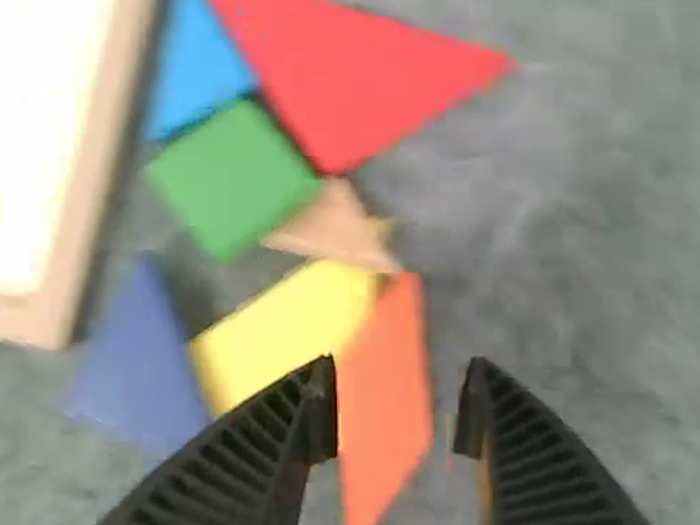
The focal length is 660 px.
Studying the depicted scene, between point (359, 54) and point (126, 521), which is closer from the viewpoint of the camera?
point (126, 521)

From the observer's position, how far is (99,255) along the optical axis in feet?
0.604

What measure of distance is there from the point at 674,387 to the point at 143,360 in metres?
0.156

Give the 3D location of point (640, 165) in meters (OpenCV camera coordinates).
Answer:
(0.088, -0.029, 0.199)

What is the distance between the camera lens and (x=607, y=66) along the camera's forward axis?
7.81 inches

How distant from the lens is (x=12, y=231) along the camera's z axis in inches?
7.03

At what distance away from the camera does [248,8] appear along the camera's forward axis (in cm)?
18.7

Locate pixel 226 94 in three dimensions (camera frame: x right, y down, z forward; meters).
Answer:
(-0.034, -0.046, 0.183)

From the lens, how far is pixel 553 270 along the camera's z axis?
19.8cm

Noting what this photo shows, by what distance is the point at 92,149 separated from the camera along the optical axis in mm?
175

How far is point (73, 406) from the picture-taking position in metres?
0.176

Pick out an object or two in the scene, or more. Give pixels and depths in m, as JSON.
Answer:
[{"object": "red triangle", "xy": [340, 69], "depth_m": 0.190}]

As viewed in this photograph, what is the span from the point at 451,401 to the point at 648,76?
11.5cm

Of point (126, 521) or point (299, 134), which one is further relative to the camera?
point (299, 134)

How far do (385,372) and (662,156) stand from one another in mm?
108

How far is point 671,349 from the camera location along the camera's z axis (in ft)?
0.659

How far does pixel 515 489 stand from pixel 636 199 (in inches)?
5.30

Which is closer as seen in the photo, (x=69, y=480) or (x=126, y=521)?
(x=126, y=521)
